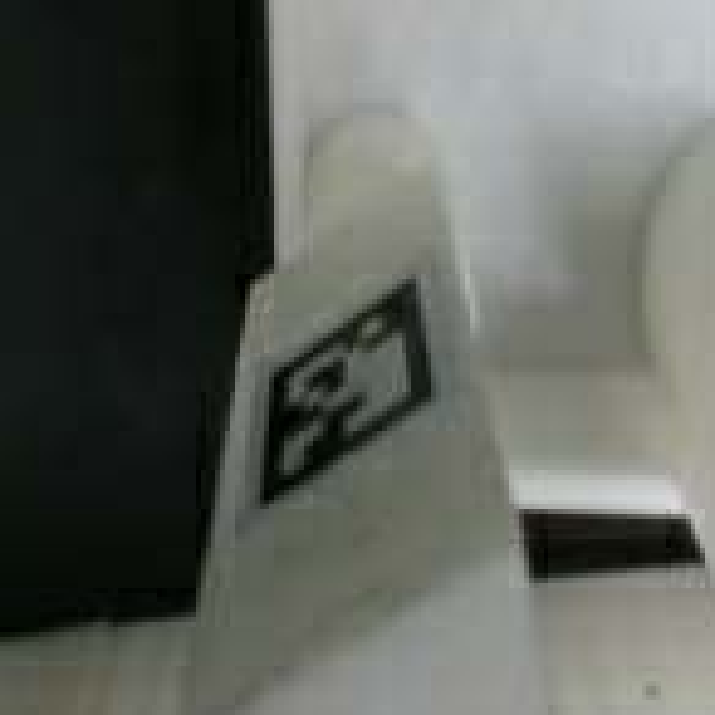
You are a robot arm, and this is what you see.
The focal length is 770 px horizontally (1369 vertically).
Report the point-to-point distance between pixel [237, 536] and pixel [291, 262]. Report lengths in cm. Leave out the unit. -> 4.6
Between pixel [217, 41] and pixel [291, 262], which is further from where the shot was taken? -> pixel [217, 41]
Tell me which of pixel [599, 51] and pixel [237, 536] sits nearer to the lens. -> pixel [237, 536]
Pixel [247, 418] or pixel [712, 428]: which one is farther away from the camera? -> pixel [712, 428]
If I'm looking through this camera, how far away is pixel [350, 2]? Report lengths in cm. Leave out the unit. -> 14.0
